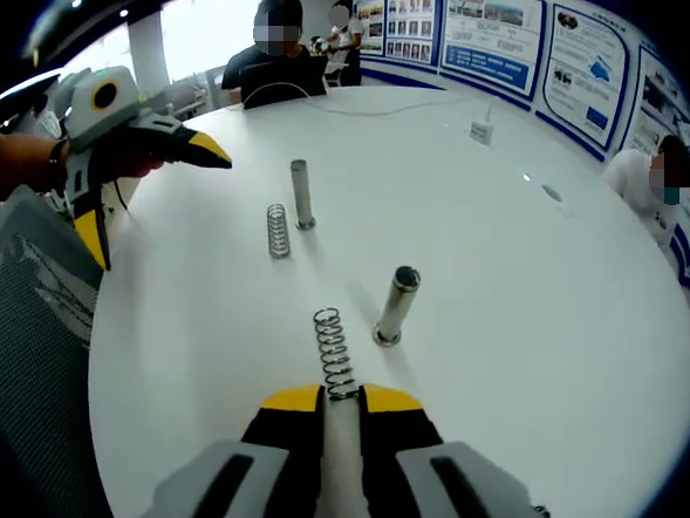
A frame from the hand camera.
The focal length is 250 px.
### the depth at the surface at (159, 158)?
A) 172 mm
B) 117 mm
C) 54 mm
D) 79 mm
A

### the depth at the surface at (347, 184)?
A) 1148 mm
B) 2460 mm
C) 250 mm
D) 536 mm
C

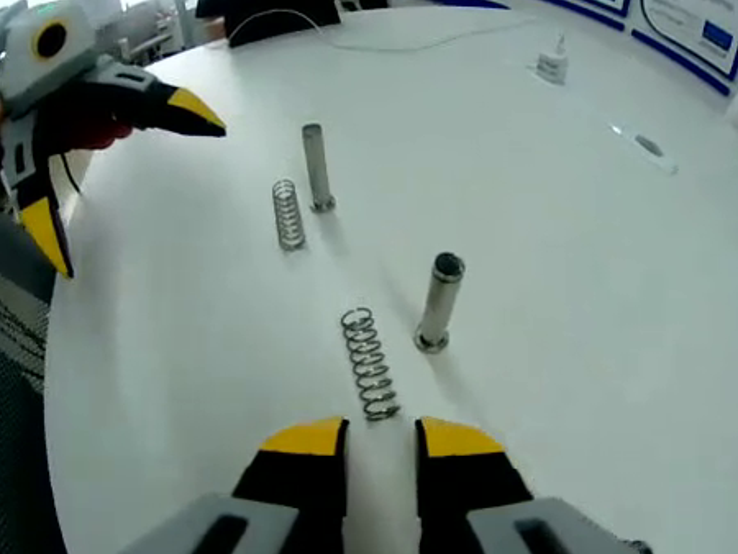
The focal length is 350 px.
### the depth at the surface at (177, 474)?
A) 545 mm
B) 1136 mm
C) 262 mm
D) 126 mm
D

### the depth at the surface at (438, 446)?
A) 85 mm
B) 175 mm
A

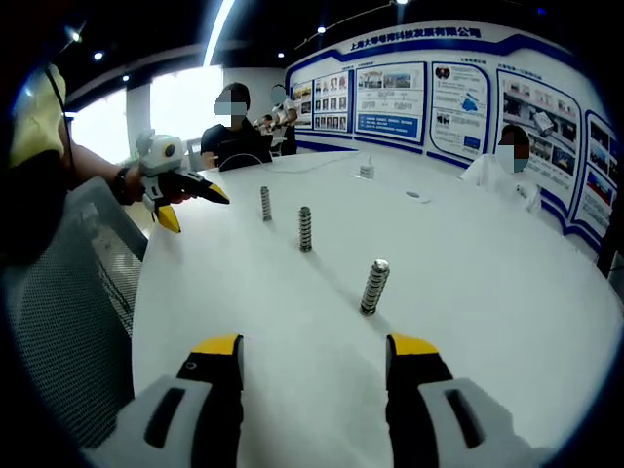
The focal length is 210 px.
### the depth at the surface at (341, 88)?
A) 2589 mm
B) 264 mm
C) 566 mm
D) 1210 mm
A

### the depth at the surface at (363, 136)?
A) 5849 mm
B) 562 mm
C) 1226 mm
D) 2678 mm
D

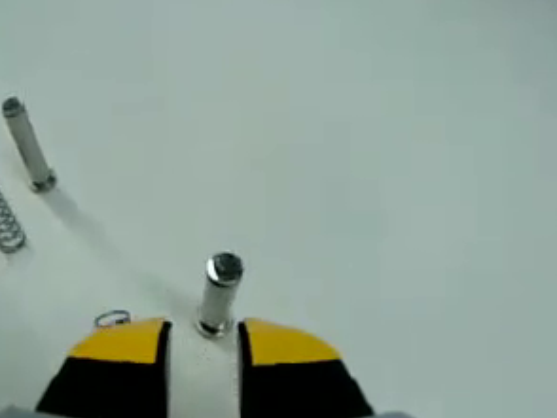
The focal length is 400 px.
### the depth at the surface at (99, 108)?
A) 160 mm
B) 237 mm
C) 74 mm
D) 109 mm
B

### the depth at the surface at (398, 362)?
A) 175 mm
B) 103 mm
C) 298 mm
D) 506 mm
A

